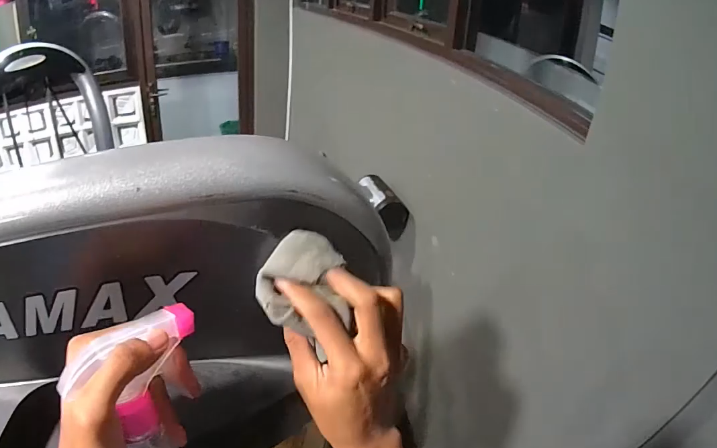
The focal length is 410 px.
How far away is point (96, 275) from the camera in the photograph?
24.8cm

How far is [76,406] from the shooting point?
153 mm

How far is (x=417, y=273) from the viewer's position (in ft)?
3.84

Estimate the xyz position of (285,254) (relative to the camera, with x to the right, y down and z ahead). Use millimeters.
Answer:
(-48, 20, 267)

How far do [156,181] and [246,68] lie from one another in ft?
7.59

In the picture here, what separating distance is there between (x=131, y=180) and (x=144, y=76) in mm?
2352

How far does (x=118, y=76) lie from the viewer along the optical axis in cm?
263.5

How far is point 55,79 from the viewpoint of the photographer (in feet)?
4.30

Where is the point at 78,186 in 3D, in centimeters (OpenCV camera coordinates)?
(-17.6, -3.1, 22.0)

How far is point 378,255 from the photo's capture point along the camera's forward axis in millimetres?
355

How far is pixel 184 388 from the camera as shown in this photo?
21.4 centimetres

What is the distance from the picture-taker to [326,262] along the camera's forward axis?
0.27m

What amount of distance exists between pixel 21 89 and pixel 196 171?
5.297 ft

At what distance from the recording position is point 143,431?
0.19 meters

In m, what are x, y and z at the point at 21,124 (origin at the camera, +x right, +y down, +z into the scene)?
(-2.077, -0.753, 1.944)
